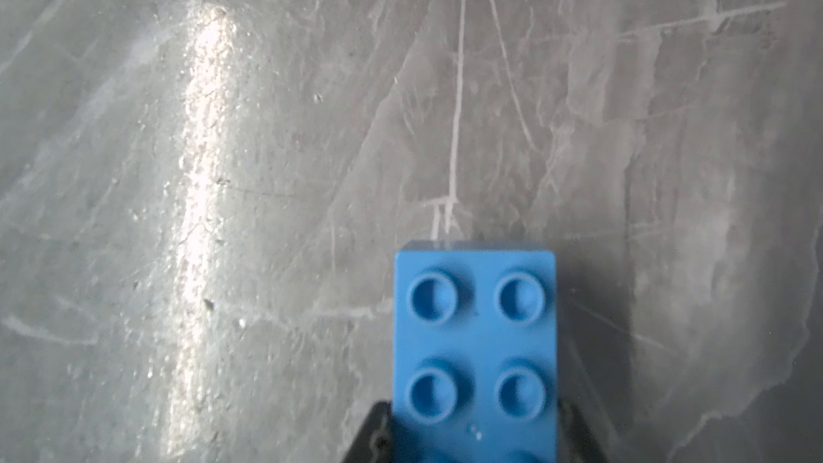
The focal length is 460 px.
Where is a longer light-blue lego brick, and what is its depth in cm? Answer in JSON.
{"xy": [472, 299], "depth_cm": 8.5}
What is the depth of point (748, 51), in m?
0.136
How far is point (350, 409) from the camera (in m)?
0.127
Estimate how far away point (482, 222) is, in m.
0.131
